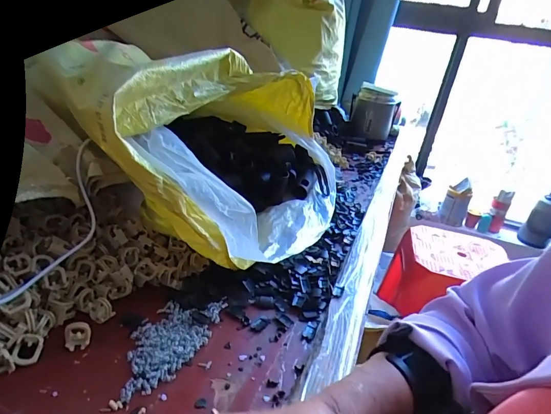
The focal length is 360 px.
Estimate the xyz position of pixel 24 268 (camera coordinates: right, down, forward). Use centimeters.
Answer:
(-26.0, 6.4, 37.1)

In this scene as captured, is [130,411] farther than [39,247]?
No

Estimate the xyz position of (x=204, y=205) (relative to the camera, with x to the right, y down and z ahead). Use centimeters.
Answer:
(-7.8, -0.1, 39.4)

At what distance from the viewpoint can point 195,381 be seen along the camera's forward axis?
0.338 m

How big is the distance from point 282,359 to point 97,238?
0.872 feet

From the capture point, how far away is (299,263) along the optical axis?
0.501 meters

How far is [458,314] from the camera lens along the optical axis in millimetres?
282

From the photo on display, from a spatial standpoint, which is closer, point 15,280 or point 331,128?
point 15,280

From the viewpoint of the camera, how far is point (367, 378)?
0.236 metres

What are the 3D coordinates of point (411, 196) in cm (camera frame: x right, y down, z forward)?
(59.8, -4.6, 157.7)

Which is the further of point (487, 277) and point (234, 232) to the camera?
point (234, 232)

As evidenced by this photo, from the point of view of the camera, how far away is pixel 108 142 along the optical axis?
393 millimetres

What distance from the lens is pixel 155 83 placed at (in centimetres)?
44.0

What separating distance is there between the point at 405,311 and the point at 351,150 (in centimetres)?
51.2

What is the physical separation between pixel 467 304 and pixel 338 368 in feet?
0.455

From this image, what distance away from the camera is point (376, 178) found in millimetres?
949

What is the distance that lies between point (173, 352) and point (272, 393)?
10.5 cm

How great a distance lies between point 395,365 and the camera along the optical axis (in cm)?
24.9

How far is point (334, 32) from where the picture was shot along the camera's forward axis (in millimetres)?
1041

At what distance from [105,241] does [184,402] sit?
0.751 feet

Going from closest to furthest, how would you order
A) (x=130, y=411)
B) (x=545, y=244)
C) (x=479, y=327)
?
(x=479, y=327) < (x=130, y=411) < (x=545, y=244)

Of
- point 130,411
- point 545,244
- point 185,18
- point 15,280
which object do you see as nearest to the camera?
point 130,411

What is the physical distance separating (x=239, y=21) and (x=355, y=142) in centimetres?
50.1
